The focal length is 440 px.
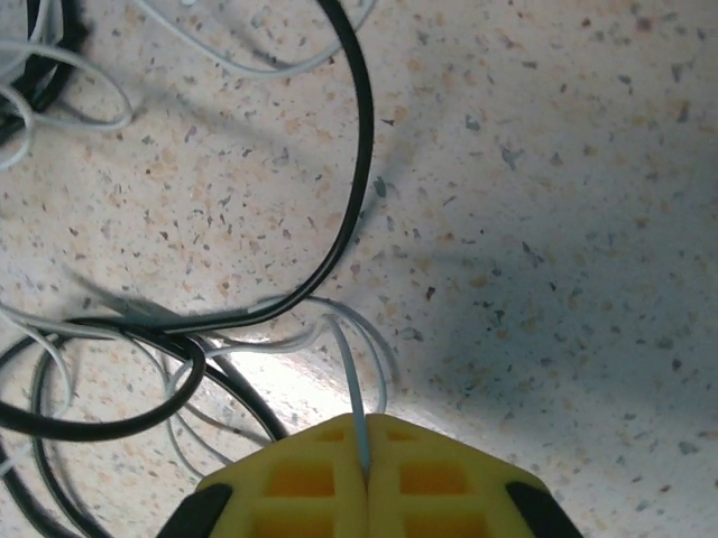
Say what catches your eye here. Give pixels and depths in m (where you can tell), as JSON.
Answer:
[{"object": "speckled desk", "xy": [583, 169], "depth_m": 0.100}, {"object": "white cable", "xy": [350, 387]}]

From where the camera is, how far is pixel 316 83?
0.110 metres

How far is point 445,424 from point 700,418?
0.059m

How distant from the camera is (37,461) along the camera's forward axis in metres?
0.140

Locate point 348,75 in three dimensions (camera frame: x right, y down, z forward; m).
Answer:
(-0.003, -0.049, 0.108)

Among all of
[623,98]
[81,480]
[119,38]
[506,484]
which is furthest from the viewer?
[81,480]

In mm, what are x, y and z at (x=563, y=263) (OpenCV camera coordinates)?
(48, -2, 104)

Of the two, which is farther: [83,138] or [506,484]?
[83,138]

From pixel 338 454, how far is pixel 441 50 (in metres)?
0.091

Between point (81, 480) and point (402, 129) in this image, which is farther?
point (81, 480)

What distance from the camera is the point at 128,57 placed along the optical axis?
4.69 inches

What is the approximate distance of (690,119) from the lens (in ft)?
0.310

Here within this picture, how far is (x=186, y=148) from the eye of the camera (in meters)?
0.119

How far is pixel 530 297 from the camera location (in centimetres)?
10.7

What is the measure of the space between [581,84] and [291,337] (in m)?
0.094

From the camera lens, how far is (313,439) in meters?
0.077

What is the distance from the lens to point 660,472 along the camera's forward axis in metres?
0.106

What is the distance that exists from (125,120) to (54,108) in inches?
0.94
